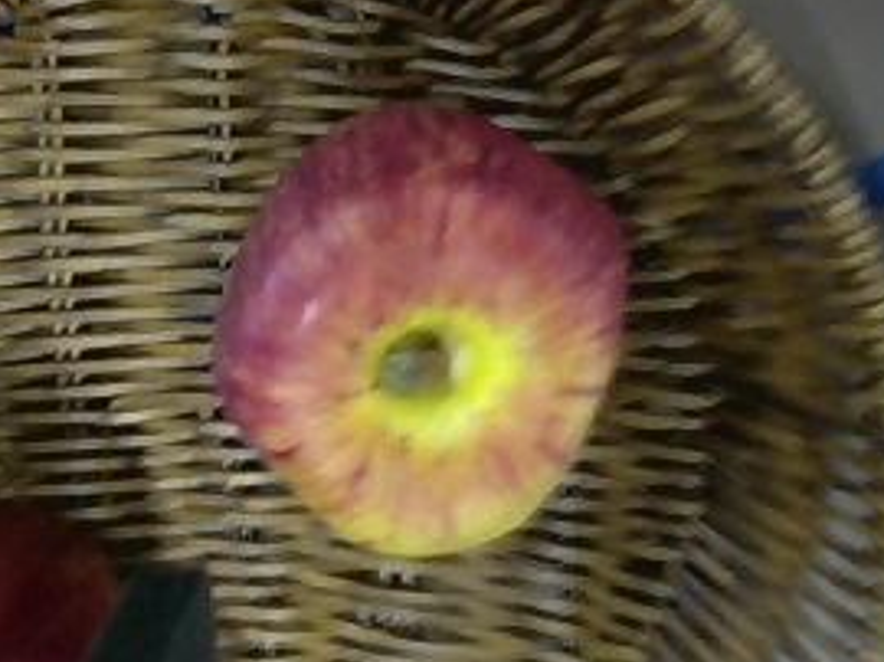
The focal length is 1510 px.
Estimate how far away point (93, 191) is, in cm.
27.9
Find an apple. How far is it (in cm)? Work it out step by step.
Position in the image: (427, 280)
Endpoints: (324, 519), (515, 135)
Span in pixels = sqrt((515 - 324)**2 + (519 - 135)**2) = 429 px
Real span ~ 6.4 cm
Distance from the camera = focal length * real span / span in pixels = 1510 * 6.4 / 429 = 22.5 cm
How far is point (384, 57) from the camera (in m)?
0.272
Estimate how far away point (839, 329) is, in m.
0.260
